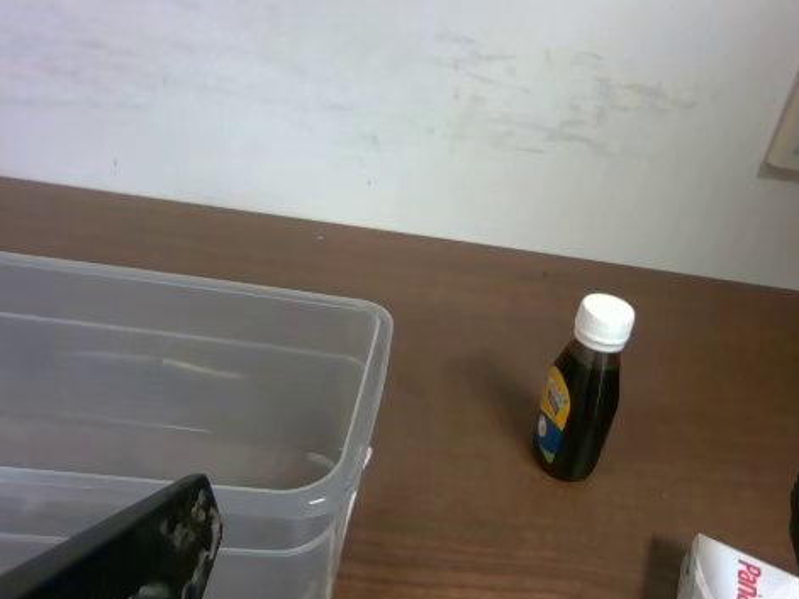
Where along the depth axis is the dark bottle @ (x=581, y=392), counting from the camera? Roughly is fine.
12 inches.
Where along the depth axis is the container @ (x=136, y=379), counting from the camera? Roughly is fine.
12 inches.
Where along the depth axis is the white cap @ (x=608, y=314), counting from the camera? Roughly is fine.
12 inches.
